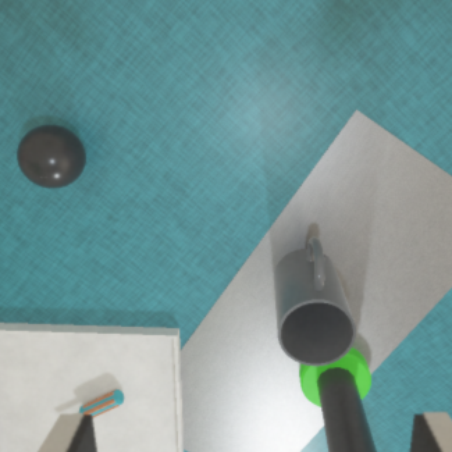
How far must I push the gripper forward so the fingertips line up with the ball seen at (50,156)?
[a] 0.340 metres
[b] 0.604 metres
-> a
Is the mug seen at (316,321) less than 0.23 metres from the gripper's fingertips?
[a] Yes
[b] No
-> b
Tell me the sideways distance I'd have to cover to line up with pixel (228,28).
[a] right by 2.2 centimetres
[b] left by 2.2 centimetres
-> b
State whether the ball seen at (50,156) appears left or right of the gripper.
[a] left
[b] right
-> a
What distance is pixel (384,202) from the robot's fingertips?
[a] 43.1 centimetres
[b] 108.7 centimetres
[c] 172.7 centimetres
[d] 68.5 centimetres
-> a
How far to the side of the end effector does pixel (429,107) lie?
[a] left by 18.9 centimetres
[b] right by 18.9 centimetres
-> b
